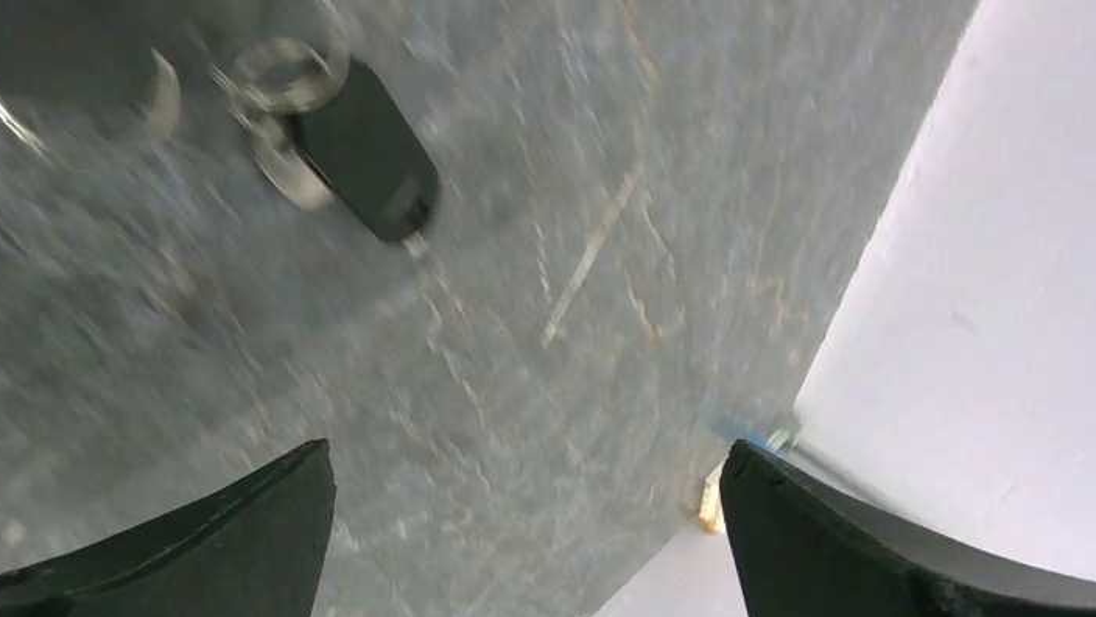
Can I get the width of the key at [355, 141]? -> approximately 2.2cm
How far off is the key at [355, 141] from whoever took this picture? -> approximately 13.7cm
